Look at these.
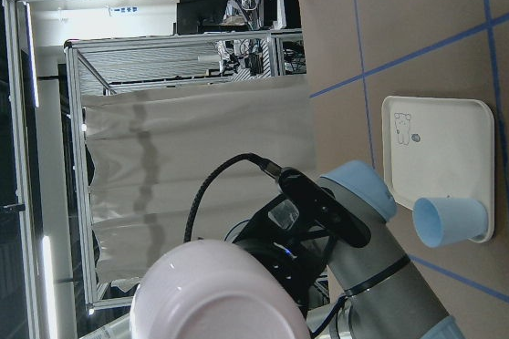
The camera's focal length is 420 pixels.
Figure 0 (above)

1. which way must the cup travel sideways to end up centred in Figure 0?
left
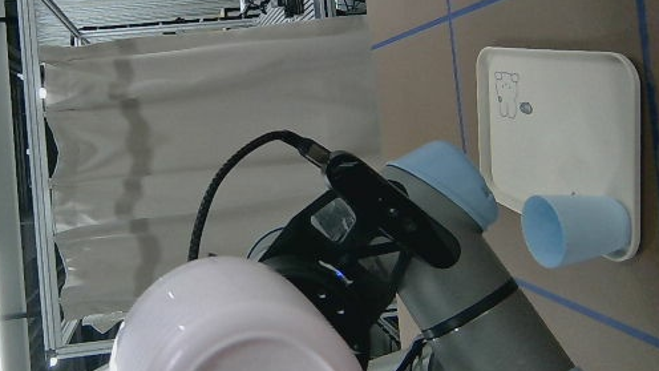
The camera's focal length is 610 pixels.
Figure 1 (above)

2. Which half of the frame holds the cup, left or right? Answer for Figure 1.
right
